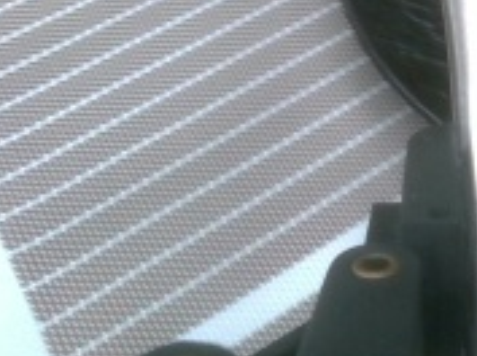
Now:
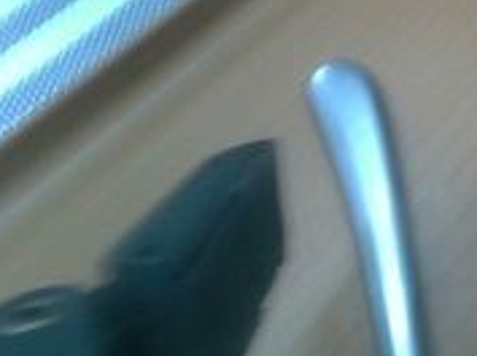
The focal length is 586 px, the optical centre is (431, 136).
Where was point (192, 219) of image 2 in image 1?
on the gripper
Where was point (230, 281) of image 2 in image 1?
on the gripper
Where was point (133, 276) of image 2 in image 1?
on the gripper
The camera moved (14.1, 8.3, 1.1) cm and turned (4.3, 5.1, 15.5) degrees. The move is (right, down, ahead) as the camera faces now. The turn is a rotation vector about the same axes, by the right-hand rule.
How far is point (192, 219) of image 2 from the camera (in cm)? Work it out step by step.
Match in image 1: it moves with the camera, so can't triangulate
Depth ~ 7.2 cm
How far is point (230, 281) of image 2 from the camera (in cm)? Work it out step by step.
Match in image 1: it moves with the camera, so can't triangulate
Depth ~ 7.7 cm
